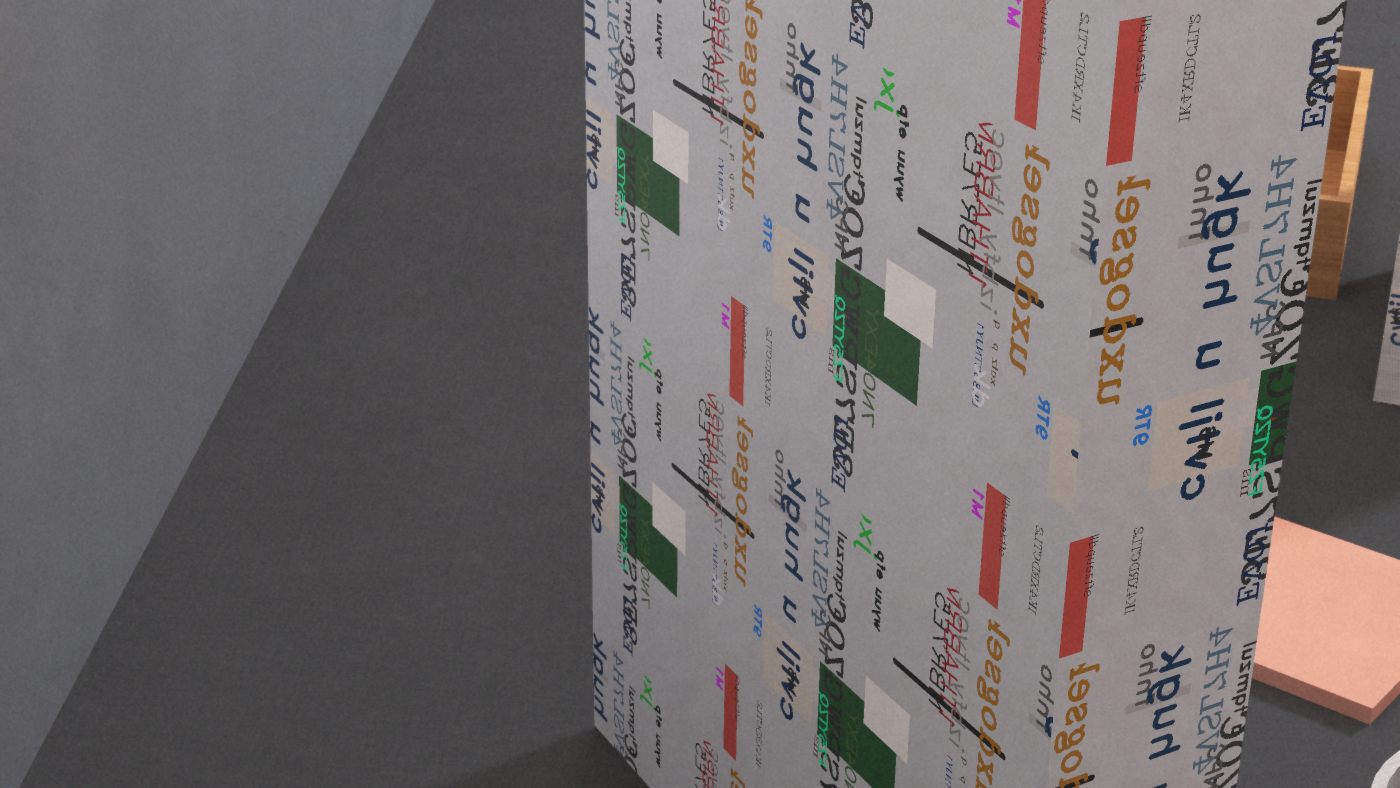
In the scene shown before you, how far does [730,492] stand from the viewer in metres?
0.559

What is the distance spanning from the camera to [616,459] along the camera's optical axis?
2.021ft

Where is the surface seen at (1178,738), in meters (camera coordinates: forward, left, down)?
(0.476, -0.100, 0.072)

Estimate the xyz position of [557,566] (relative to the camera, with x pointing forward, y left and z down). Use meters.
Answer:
(0.754, 0.047, 0.057)

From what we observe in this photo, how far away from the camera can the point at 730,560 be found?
567 mm

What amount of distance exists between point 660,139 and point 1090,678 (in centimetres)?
17.7

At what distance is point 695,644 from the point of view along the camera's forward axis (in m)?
0.596

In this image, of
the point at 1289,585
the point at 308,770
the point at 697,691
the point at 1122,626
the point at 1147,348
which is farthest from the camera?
the point at 1289,585

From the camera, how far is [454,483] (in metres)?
0.804

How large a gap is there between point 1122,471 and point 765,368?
11.7cm

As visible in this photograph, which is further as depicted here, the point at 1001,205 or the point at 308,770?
the point at 308,770

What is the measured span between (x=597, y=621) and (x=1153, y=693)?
0.732 feet

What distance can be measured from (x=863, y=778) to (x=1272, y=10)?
0.692 feet

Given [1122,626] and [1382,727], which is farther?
[1382,727]

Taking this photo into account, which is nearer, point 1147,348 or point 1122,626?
point 1147,348

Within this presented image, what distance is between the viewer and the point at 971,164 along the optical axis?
43.7 cm

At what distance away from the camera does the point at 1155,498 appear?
17.41 inches

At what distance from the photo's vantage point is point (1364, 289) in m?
0.963

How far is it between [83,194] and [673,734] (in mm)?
243

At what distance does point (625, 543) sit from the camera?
0.623 metres

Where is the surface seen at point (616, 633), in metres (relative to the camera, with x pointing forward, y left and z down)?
(0.642, 0.024, 0.068)

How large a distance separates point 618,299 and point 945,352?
152 millimetres

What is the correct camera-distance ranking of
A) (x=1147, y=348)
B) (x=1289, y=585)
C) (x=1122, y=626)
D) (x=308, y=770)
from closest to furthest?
1. (x=1147, y=348)
2. (x=1122, y=626)
3. (x=308, y=770)
4. (x=1289, y=585)
